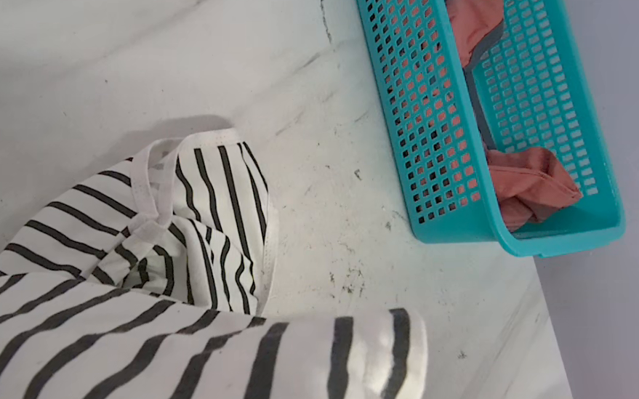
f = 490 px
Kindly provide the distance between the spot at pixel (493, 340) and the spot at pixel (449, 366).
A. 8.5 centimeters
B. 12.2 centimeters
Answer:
A.
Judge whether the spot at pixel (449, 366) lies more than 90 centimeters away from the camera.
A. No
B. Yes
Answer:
A.
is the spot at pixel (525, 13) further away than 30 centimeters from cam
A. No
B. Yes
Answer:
B.
